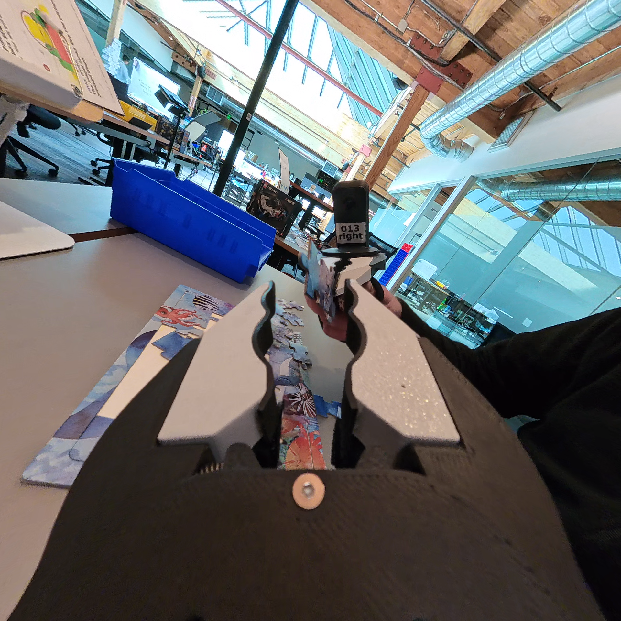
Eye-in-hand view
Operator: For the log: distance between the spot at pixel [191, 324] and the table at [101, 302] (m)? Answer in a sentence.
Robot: A string stretched from the spot at pixel [191, 324] to the table at [101, 302] would measure 0.096 meters.
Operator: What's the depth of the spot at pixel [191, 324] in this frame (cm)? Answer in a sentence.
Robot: The spot at pixel [191, 324] has a depth from the camera of 34.0 centimeters.
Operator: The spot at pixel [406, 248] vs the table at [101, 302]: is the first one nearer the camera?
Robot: no
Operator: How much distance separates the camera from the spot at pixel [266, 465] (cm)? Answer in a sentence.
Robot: The distance between the lens and the spot at pixel [266, 465] is 22.5 centimeters.
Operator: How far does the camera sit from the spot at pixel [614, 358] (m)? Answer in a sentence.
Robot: The estimated depth of the spot at pixel [614, 358] from the camera is 0.315 meters.
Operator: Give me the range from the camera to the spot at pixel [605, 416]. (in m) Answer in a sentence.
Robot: The spot at pixel [605, 416] sits 0.293 meters from the camera.
